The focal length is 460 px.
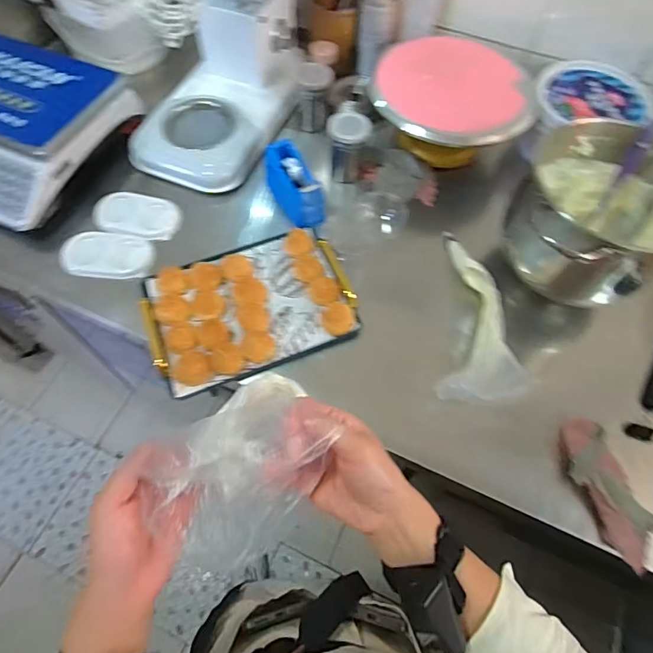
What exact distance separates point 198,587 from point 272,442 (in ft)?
3.613

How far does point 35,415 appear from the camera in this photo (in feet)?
4.537

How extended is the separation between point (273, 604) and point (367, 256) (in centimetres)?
54.8

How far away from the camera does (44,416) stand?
54.29 inches

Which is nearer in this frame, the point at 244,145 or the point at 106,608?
the point at 106,608

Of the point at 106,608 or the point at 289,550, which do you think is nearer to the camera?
the point at 106,608

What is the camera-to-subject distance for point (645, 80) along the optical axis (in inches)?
32.46

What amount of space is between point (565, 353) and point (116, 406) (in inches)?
47.05

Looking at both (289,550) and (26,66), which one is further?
(289,550)

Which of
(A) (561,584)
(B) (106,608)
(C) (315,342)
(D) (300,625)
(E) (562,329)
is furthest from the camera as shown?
(A) (561,584)

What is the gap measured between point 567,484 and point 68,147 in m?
0.909

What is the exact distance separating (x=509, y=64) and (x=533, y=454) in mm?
704

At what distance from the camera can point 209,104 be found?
0.841 m

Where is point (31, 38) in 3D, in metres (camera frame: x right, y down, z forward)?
(-0.625, -0.613, 0.949)

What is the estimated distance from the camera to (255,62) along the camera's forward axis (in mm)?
880

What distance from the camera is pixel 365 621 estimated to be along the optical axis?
1.641 feet

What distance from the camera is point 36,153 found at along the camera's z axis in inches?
28.23

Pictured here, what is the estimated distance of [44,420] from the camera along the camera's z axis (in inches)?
54.11

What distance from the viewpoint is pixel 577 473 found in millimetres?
617

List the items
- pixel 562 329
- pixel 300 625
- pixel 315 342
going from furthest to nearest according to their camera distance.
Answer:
pixel 562 329 > pixel 315 342 > pixel 300 625

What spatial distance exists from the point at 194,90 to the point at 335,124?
303 millimetres

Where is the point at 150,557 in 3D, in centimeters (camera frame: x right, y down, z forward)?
(-13.1, 17.1, 35.3)

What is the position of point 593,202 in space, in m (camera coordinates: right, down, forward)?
(0.411, -0.193, 0.708)
